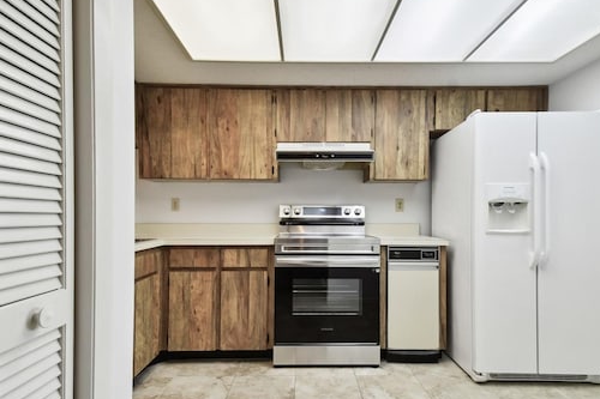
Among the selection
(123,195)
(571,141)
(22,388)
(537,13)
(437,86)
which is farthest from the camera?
(437,86)

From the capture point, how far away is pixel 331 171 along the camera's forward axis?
3.28 metres

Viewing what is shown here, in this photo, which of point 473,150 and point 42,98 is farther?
point 473,150

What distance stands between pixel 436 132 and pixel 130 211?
2.75 m

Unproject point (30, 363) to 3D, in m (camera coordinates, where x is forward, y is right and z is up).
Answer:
(0.76, -0.59, -0.36)

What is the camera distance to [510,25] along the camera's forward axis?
1951 millimetres

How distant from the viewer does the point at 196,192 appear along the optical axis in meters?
3.28

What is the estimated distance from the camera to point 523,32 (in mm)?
2039

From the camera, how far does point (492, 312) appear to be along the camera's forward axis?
2.25m

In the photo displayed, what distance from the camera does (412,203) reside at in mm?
3268

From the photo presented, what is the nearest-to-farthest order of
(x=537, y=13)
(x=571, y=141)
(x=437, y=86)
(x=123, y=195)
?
(x=123, y=195) → (x=537, y=13) → (x=571, y=141) → (x=437, y=86)

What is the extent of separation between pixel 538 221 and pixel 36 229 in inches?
100

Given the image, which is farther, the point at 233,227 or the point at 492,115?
the point at 233,227

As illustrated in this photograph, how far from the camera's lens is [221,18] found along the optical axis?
75.3 inches

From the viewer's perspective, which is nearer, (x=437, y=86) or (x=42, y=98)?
(x=42, y=98)

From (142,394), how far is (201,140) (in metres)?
1.93

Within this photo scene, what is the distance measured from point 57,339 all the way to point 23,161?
0.43 m

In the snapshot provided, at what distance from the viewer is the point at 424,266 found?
266 cm

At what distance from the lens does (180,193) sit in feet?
10.8

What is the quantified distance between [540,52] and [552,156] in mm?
674

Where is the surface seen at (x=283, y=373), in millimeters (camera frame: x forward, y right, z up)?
(2456, -114, -1253)

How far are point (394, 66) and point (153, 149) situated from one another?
80.3 inches

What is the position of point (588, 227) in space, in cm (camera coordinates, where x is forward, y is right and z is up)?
(223, 187, -18)
